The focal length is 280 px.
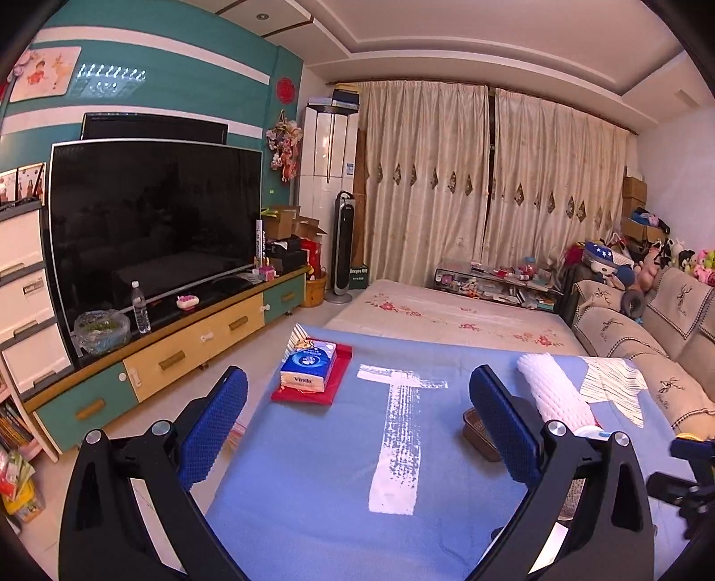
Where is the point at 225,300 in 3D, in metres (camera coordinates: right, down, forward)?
(-0.723, 0.030, 1.422)

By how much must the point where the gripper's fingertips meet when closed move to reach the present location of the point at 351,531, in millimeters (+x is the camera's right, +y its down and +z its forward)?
(-3, 148, 24)

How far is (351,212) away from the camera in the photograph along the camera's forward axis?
2319 millimetres

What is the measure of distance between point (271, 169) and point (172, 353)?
1.728 meters

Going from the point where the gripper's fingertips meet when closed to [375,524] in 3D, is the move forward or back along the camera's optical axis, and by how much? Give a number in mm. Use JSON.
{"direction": "forward", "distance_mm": 30}

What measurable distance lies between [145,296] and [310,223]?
143.5cm

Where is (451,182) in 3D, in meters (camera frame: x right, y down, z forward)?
(0.960, -1.121, 2.461)

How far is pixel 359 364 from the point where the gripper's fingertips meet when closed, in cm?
25.4

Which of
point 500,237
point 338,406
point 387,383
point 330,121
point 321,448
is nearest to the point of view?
point 321,448

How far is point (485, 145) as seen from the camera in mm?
2216

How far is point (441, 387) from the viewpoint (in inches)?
13.17

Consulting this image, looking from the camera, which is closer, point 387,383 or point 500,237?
point 387,383

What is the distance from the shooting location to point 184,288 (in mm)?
1412

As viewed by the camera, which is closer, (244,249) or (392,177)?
(244,249)

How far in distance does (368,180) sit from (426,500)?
2.885 metres

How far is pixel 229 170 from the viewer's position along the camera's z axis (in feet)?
4.989

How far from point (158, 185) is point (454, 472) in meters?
1.621

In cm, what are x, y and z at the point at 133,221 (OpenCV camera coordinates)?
(-110.9, -36.7, 101.0)

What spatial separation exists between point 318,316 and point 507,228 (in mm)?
2053

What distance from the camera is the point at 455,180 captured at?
2.463m

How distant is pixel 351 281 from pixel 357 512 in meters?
2.517

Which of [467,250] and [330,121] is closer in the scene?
[330,121]

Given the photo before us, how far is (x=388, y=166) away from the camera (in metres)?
2.603

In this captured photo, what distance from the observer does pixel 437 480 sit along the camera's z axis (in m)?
0.202

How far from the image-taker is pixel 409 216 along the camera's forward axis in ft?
8.776

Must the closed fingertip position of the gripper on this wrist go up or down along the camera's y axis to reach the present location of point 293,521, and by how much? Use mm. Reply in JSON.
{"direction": "down", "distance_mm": 144}

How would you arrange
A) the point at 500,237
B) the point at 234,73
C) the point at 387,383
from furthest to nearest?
the point at 500,237, the point at 234,73, the point at 387,383
